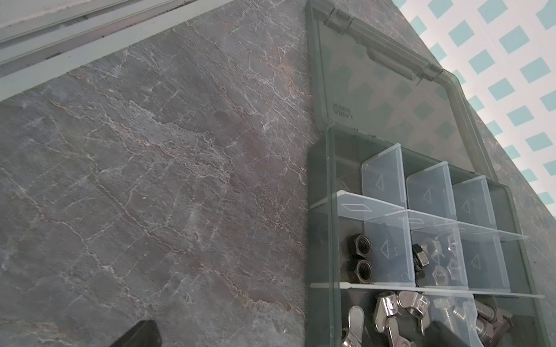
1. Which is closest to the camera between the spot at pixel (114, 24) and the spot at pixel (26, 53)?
The spot at pixel (26, 53).
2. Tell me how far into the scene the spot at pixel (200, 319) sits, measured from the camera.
Approx. 191 mm.
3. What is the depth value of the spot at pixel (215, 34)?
Approx. 279 mm.
